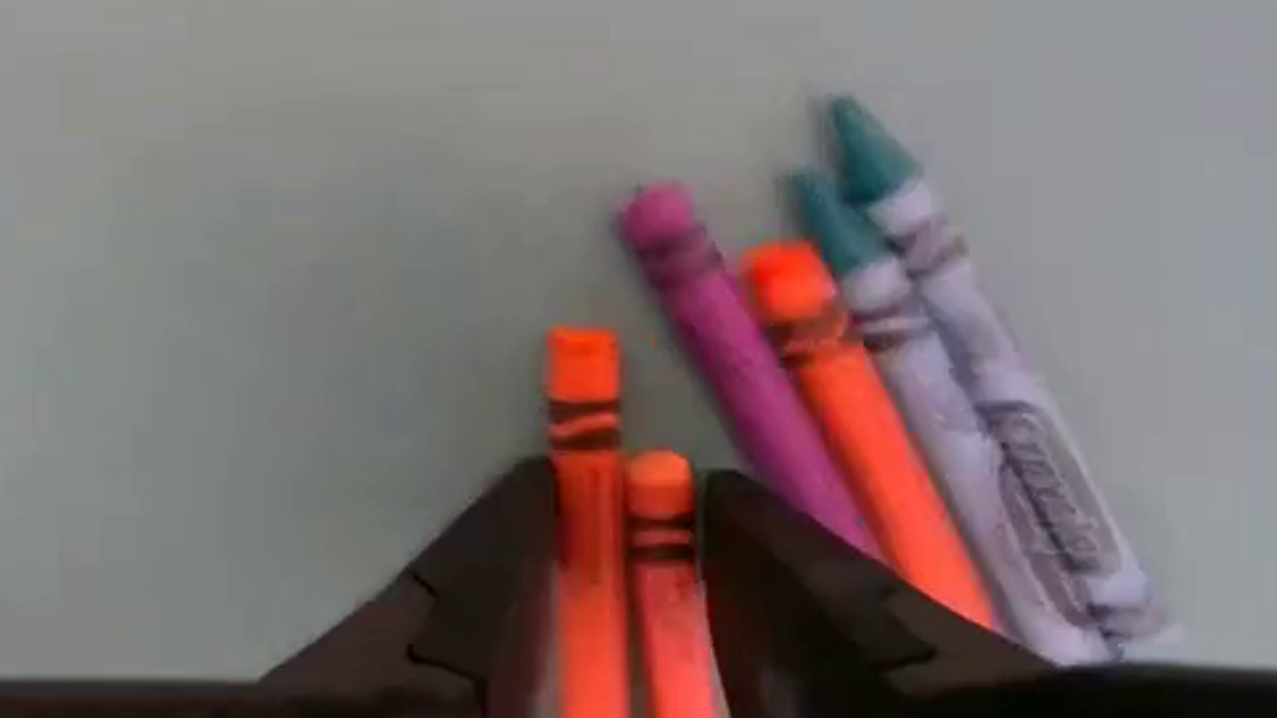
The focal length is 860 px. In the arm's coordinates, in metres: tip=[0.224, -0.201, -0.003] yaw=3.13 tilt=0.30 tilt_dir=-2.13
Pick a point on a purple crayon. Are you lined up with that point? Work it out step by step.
Purple crayon: at (716, 332)
Spot straight below the gripper: (622, 505)
Gap right in the picture ≈ 0.009 m
Gap up in the picture ≈ 0.022 m
Picture right, in the arm's axes = (cos(yaw), sin(yaw)) = (cos(3.13), sin(3.13)) = (-1.000, 0.012)
Picture up, in the arm's axes = (-sin(yaw), cos(yaw)) = (-0.012, -1.000)
Move = gap right · picture right + gap up · picture up = 0.009 · (-1.000, 0.012) + 0.022 · (-0.012, -1.000) = (-0.009, -0.022) m
Goal = tip + move = (0.224, -0.201) + (-0.009, -0.022) = (0.215, -0.223) m
Distance to move = √((-0.009)² + (-0.022)²) = 0.024 m
Lined up (within 0.02 m)? 0.024 ≥ 0.02, so no
